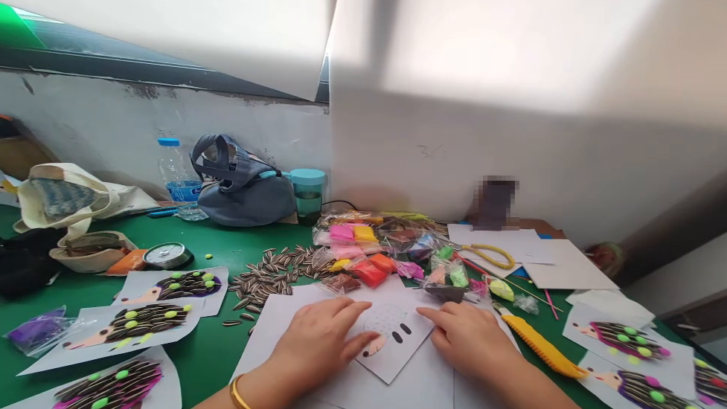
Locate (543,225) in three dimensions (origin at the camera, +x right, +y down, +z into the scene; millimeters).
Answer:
(495, 79, 623)

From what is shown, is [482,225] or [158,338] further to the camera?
[482,225]

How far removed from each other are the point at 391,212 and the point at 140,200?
0.60 m

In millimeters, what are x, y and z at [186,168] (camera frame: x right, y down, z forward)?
(-378, -98, 543)

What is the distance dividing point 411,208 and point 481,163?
0.22m

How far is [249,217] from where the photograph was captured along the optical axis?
1.833 feet

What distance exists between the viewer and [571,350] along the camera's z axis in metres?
0.32

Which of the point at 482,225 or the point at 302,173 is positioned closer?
the point at 302,173

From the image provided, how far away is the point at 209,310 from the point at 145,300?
10.5cm

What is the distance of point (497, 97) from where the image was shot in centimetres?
44.9

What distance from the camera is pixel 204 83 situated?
47.6 cm

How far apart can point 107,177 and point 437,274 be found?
85.1 cm

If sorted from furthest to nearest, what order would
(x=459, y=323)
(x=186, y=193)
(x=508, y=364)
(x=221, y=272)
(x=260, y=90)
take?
(x=186, y=193), (x=260, y=90), (x=221, y=272), (x=459, y=323), (x=508, y=364)

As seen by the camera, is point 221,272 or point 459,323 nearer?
point 459,323

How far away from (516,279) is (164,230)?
772mm

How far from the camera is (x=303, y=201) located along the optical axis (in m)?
0.56

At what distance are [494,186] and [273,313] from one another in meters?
0.56

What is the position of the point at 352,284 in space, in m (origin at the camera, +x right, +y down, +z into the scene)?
(-0.018, 0.186, 0.395)

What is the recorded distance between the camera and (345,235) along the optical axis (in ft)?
1.54

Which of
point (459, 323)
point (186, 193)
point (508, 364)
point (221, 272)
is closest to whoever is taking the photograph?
point (508, 364)

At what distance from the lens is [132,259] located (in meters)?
0.42

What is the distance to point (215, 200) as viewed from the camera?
1.730 feet

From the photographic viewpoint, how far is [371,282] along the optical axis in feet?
1.32
